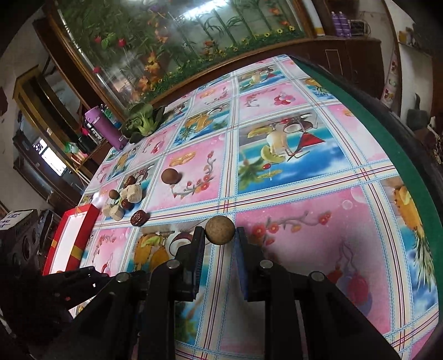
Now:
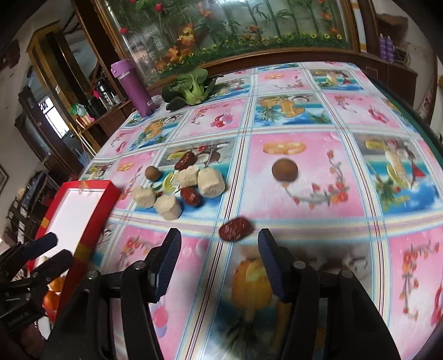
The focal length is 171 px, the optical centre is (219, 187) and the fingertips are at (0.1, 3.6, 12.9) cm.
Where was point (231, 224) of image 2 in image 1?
[134, 215]
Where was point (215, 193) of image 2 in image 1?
[136, 199]
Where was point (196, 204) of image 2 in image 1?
[128, 208]
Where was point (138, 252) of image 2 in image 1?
[103, 243]
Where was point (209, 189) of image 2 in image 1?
[131, 197]
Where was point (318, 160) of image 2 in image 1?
[199, 162]
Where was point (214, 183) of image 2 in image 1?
[132, 193]
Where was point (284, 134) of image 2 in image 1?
[186, 148]
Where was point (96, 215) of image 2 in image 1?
[83, 228]
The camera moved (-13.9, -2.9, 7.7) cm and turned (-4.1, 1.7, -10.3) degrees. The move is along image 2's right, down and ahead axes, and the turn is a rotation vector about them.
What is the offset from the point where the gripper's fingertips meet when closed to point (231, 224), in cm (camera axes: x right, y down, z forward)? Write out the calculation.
Match in image 1: (134, 215)
Lens distortion: too large to triangulate
Estimated depth ≈ 13.8 cm
Right of the camera = (x - centre x) × depth / focal length = (231 - 219) × 13.8 / 171 = 1.0 cm
Down from the camera = (y - centre y) × depth / focal length = (224 - 187) × 13.8 / 171 = 3.0 cm
From the fingertips = (right, down, depth) - fingertips = (1.0, 3.0, 13.8) - (0.1, 3.6, 12.9) = (0.9, -0.6, 0.9) cm
Is that point where the fingertips would close? maybe
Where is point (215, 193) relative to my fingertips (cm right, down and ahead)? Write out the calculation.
Match in image 1: (136, 199)
Lens distortion: too large to triangulate
Estimated depth ≈ 17.4 cm
Right of the camera = (x - centre x) × depth / focal length = (215 - 219) × 17.4 / 171 = -0.4 cm
Down from the camera = (y - centre y) × depth / focal length = (193 - 187) × 17.4 / 171 = 0.6 cm
From the fingertips = (right, down, depth) - fingertips = (-0.4, 0.6, 17.4) - (0.1, 3.6, 12.9) = (-0.5, -3.0, 4.5) cm
Is that point where the fingertips would close? no
